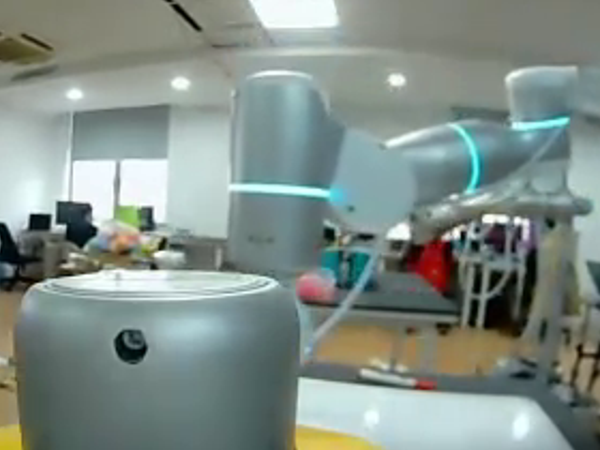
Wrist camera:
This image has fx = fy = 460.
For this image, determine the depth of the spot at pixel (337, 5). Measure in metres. 3.18 m
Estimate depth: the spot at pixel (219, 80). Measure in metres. 4.65 m
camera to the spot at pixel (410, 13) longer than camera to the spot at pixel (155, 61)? No
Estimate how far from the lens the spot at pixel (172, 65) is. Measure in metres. 4.16 m
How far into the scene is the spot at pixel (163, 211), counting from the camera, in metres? 5.50 m
